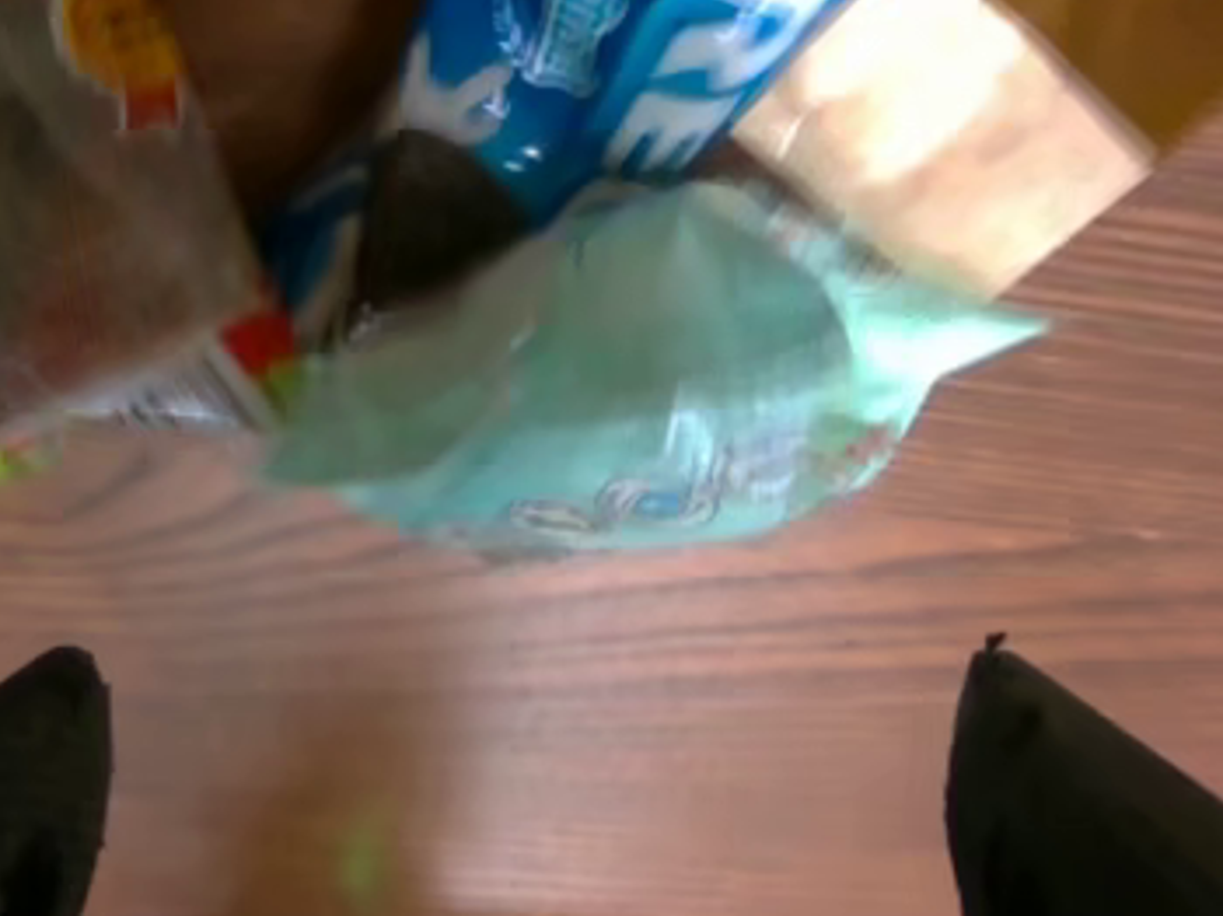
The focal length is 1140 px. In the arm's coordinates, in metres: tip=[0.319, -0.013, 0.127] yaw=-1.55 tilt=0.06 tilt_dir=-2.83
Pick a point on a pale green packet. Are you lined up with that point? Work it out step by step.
Pale green packet: pixel (630, 326)
Going straight down, the gripper lands at: (502, 327)
Error right in the image ≈ 0.016 m
Error up in the image ≈ 0.006 m
Image right, in the arm's axes = (cos(yaw), sin(yaw)) = (cos(-1.55), sin(-1.55)) = (0.021, -1.000)
Image up, in the arm's axes = (-sin(yaw), cos(yaw)) = (1.000, 0.021)
Move = error right × image right + error up × image up = 0.016 × (0.021, -1.000) + 0.006 × (1.000, 0.021) = (0.006, -0.016) m
New position = tip + move = (0.319, -0.013) + (0.006, -0.016) = (0.325, -0.029) m
Length of the move = √(0.006² + (-0.016)²) = 0.017 m
Lined up (within 0.02 m)? 0.017 < 0.02, so yes
